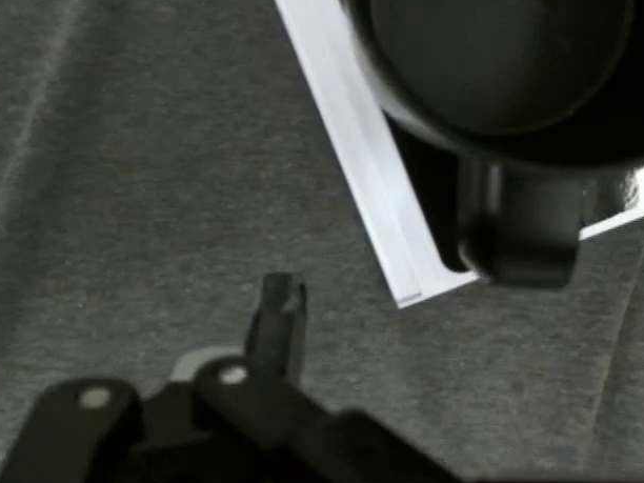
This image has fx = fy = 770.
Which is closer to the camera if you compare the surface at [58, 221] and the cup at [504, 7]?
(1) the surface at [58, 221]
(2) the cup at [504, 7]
(2)
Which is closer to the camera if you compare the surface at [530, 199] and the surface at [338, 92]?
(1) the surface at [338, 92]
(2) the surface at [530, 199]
(2)
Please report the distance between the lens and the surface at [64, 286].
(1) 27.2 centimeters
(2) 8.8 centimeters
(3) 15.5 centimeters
(1)
